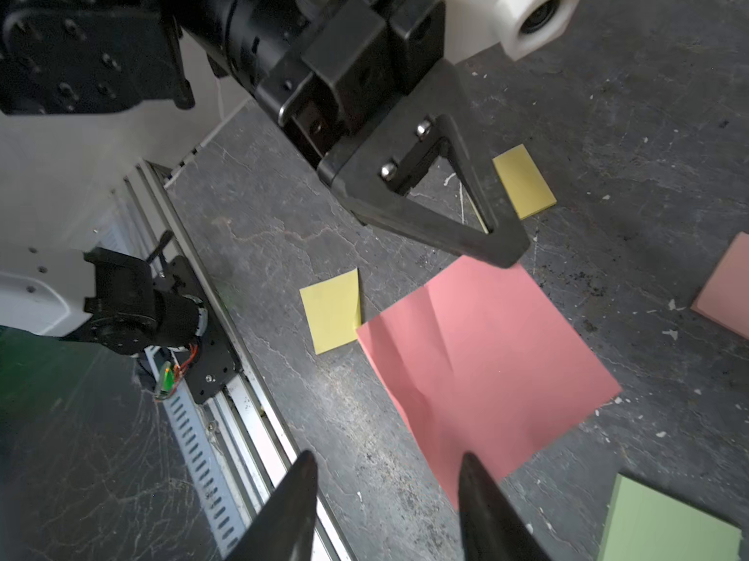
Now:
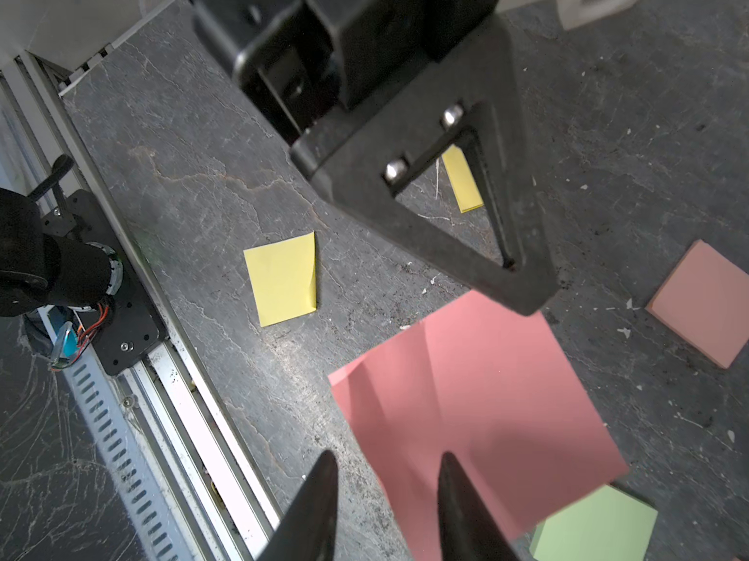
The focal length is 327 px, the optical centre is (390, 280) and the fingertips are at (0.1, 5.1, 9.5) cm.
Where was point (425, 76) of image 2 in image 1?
[400, 105]
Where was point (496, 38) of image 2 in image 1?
[445, 73]
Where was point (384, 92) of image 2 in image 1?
[374, 120]
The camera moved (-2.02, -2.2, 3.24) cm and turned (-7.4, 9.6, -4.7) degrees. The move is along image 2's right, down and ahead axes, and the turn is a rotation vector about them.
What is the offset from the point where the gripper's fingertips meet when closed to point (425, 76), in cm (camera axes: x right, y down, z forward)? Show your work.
Same point in image 1: (400, 105)
Lens distortion: small
With the camera's turn undone = (400, 105) rotated by (7.4, -9.6, 4.7) degrees = (361, 44)
Parallax in x = 361 − 425 = -64 px
Pixels from centre = 361 − 390 = -29 px
Depth = (focal length × move right − pixels from centre × move ahead) ÷ parallax = (327 × (-2.02) − (-29) × 3.24) ÷ (-64) = (-660.54 − (-93.96)) ÷ (-64) = -566.58 ÷ (-64) = 8.9 cm
Right of the camera ≈ 1.0 cm
Down from the camera ≈ -5.2 cm
Offset = (right, down, depth) − fingertips = (1.0, -5.2, 8.9) − (0.1, 5.1, 9.5) = (0.9, -10.3, -0.6) cm
Would closing now pinch that exact spot? no
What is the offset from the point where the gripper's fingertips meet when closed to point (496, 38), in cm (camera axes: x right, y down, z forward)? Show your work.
Same point in image 1: (445, 73)
Lens distortion: small
With the camera's turn undone = (445, 73) rotated by (7.4, -9.6, 4.7) degrees = (412, 17)
Parallax in x = 412 − 496 = -84 px
Pixels from centre = 412 − 390 = 22 px
Depth = (focal length × move right − pixels from centre × move ahead) ÷ parallax = (327 × (-2.02) − 22 × 3.24) ÷ (-84) = (-660.54 − 71.28) ÷ (-84) = -731.82 ÷ (-84) = 8.7 cm
Right of the camera ≈ 2.8 cm
Down from the camera ≈ -6.0 cm
Offset = (right, down, depth) − fingertips = (2.8, -6.0, 8.7) − (0.1, 5.1, 9.5) = (2.7, -11.1, -0.8) cm
Would closing now pinch that exact spot? no
